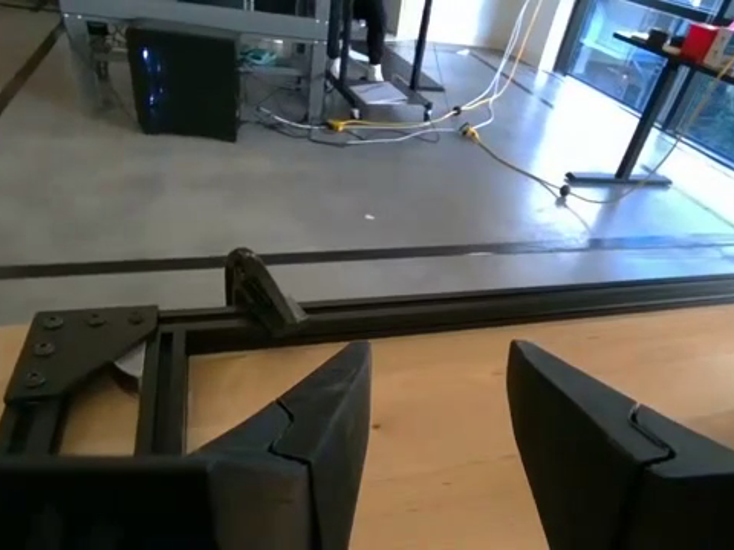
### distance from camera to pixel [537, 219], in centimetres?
248.8 centimetres

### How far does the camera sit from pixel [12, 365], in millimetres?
262 millimetres

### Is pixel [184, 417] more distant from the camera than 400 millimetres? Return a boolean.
false

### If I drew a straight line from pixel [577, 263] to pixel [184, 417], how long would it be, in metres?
2.195 metres

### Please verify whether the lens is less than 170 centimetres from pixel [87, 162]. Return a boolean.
false

